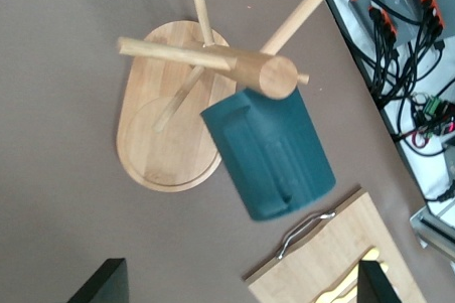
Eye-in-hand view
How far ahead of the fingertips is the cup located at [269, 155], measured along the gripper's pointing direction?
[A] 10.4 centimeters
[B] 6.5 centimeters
A
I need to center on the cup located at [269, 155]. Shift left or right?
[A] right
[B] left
A
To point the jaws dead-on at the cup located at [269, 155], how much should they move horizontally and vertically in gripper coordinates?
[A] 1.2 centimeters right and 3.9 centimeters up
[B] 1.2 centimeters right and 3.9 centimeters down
A
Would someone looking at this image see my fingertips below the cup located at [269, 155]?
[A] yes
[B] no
A
